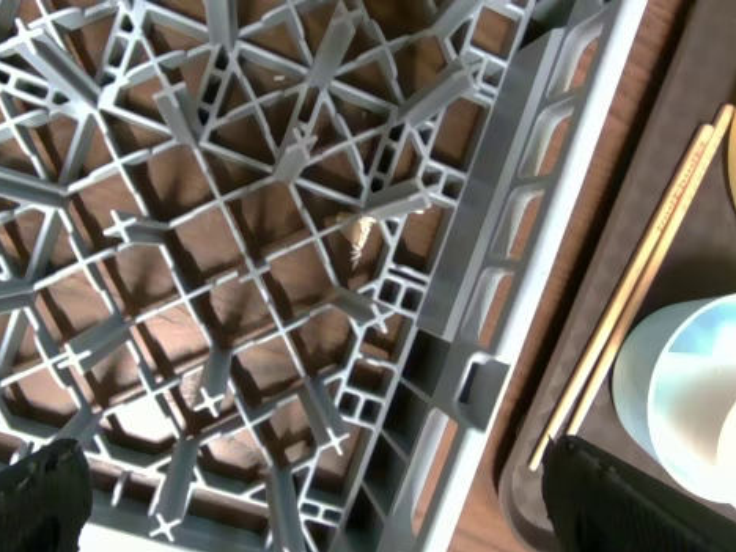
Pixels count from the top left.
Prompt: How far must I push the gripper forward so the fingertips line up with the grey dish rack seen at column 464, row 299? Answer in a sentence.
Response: Projected onto the approach axis, the distance from the fingertips to the grey dish rack seen at column 464, row 299 comes to 15.3 cm.

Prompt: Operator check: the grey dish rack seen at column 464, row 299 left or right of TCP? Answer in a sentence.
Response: Relative to the gripper, the grey dish rack seen at column 464, row 299 is on the right.

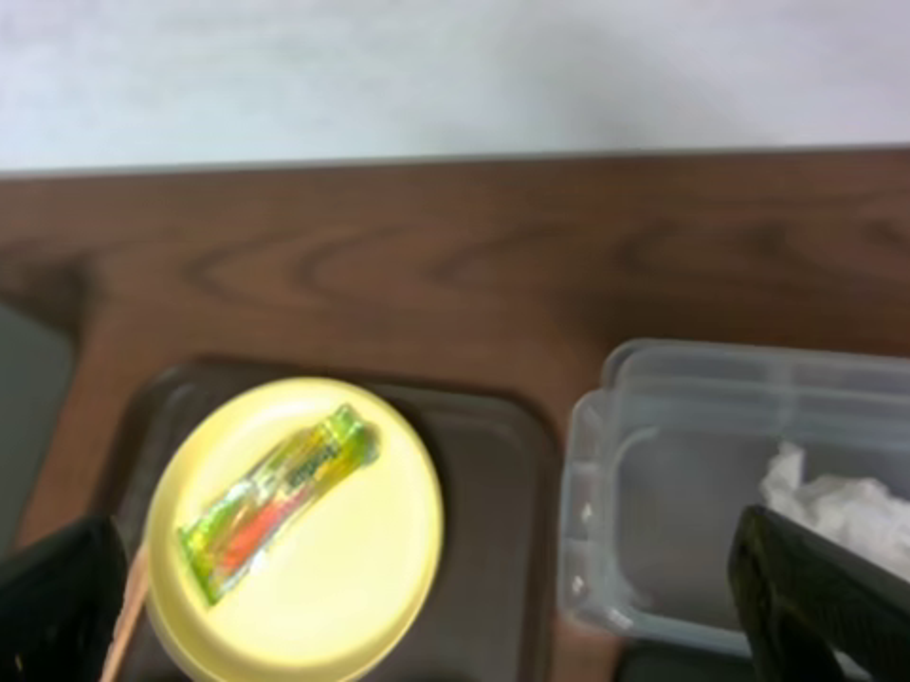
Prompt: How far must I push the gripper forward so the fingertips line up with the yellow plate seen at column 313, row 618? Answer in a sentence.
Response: Projected onto the approach axis, the distance from the fingertips to the yellow plate seen at column 313, row 618 comes to 19.1 cm.

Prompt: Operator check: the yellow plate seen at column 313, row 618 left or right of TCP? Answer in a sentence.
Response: Relative to the gripper, the yellow plate seen at column 313, row 618 is on the left.

